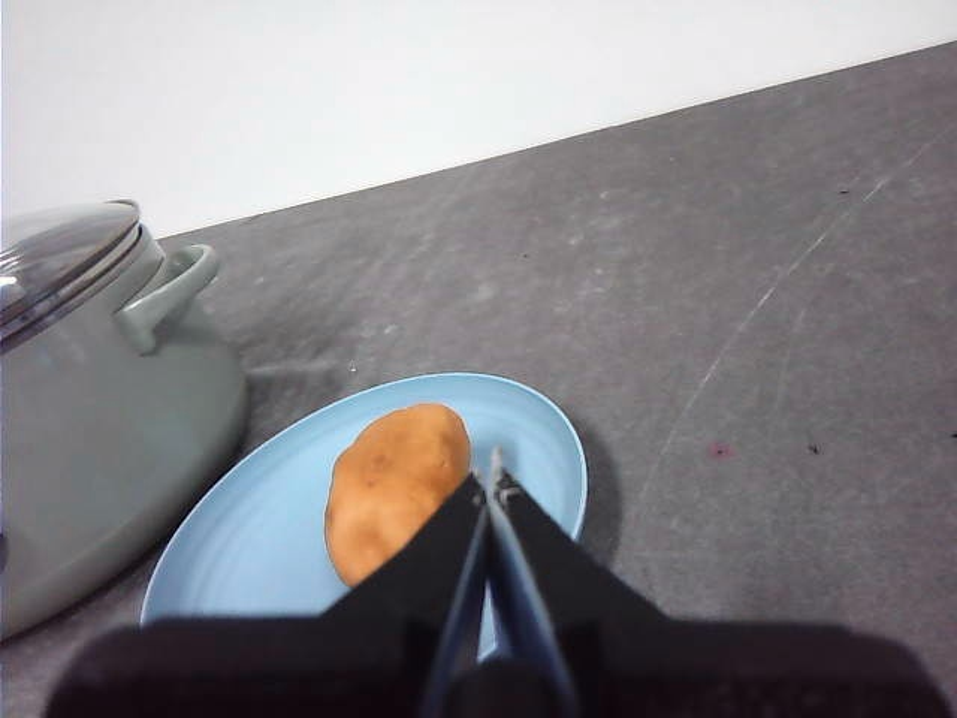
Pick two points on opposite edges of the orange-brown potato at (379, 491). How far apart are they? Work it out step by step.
Real span ≈ 7.9 cm
Opposite edges: (328, 547), (454, 411)
Span in the image = √((454 − 328)² + (547 − 411)²) = 185 px
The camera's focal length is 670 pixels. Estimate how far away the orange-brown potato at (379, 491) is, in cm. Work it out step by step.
Depth = focal length × real span ÷ span in the image = 670 × 7.9 ÷ 185 = 28.6 cm
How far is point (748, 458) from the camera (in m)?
0.287
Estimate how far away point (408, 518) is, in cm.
25.0
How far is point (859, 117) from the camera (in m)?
0.546
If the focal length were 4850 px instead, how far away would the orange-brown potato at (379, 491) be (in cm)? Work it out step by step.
Depth = focal length × real span ÷ span in the image = 4850 × 7.9 ÷ 185 = 207.1 cm
